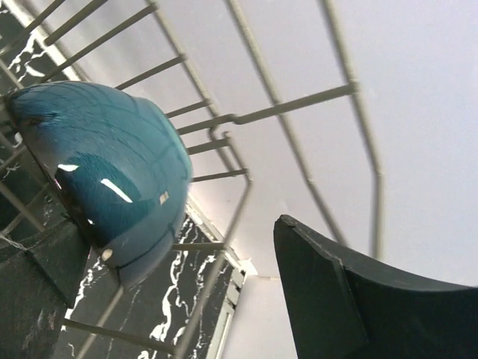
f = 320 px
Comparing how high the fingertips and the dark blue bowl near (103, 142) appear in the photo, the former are lower.
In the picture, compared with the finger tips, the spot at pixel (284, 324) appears lower.
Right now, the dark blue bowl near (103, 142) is 51 millimeters from the gripper tips.
